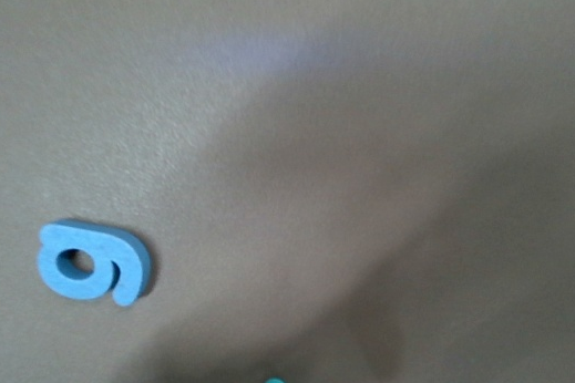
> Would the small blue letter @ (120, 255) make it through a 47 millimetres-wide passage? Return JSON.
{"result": true}
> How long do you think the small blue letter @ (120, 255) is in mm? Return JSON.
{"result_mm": 34}
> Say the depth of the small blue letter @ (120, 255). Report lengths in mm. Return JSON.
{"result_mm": 135}
